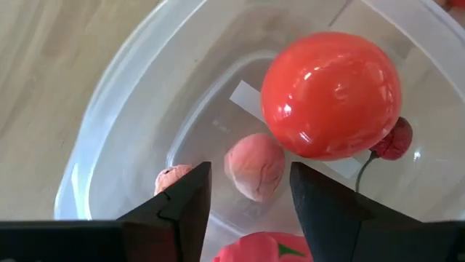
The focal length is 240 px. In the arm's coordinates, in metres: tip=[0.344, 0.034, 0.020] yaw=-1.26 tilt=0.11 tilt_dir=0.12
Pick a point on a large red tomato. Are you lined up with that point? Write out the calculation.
Large red tomato: pixel (331, 86)
Going straight down, the gripper lands at: (254, 169)
Gap right in the picture ≈ 0.025 m
Gap up in the picture ≈ 0.040 m
Picture right, in the arm's axes = (cos(yaw), sin(yaw)) = (cos(-1.26), sin(-1.26)) = (0.306, -0.952)
Picture up, in the arm's axes = (-sin(yaw), cos(yaw)) = (0.952, 0.306)
Move = gap right * picture right + gap up * picture up = 0.025 * (0.306, -0.952) + 0.040 * (0.952, 0.306) = (0.046, -0.012) m
Goal = tip + move = (0.344, 0.034) + (0.046, -0.012) = (0.390, 0.022) m
Length of the move = sqrt(0.046^2 + (-0.012)^2) = 0.048 m
Lined up (within 0.02 m)? 0.048 >= 0.02, so no
